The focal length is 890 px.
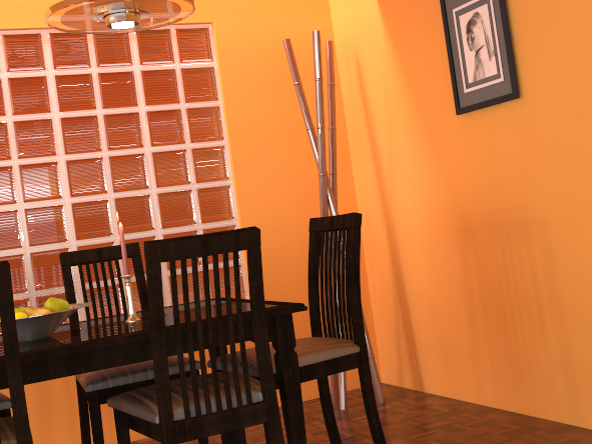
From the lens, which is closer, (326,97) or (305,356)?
(305,356)

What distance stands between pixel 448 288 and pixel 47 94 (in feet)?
5.88

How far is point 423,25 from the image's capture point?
345cm

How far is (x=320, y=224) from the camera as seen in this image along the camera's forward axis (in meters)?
2.96

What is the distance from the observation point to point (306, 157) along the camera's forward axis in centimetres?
404

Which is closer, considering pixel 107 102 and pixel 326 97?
pixel 107 102

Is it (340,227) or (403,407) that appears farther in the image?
(403,407)

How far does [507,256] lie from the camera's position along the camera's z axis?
3163 millimetres

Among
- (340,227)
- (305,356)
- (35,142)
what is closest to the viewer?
(305,356)

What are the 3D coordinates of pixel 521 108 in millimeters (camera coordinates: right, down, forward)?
(763, -385, 2985)

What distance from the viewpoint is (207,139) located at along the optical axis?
12.7 ft

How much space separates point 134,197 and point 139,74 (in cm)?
53

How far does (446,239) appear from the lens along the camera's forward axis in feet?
11.5

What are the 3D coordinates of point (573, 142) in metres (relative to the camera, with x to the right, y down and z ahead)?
(0.87, -0.25, 2.78)

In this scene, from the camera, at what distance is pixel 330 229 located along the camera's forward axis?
2.90 meters

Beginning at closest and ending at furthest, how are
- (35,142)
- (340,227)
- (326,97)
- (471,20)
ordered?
(340,227), (471,20), (35,142), (326,97)

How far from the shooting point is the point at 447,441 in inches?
118

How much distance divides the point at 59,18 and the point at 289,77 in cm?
162

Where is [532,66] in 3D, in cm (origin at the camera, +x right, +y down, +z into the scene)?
(78, -51, 291)

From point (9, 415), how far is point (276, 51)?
207 centimetres

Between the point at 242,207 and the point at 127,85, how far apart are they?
0.72m

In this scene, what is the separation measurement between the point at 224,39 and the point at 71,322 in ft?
4.93

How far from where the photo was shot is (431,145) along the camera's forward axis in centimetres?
351
